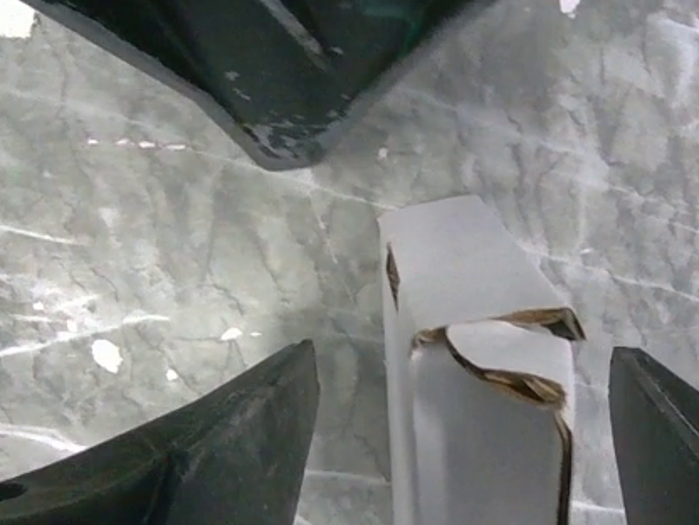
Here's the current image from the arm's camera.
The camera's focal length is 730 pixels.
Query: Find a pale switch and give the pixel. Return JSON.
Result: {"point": null}
